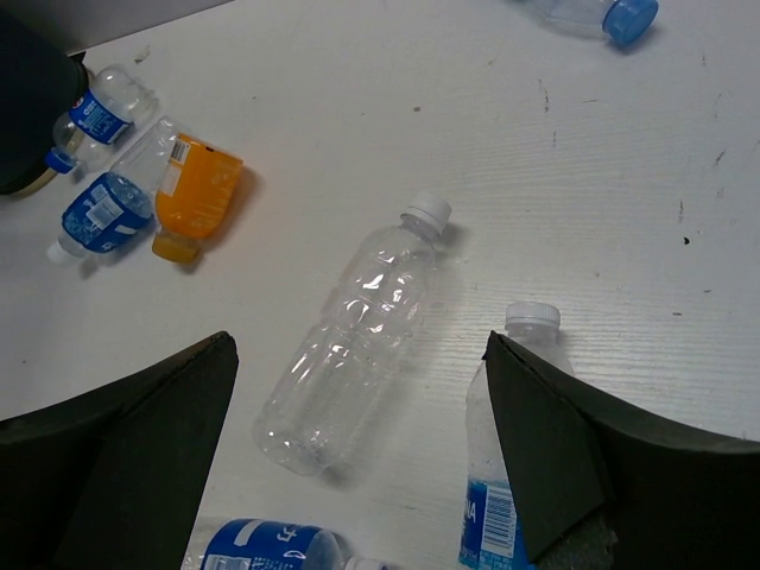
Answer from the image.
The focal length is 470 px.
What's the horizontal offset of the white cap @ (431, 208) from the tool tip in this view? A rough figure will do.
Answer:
4 centimeters to the right.
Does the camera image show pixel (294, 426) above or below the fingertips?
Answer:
Below.
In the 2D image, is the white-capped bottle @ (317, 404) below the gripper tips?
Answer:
Yes.
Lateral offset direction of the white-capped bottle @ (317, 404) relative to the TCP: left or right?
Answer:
Left.
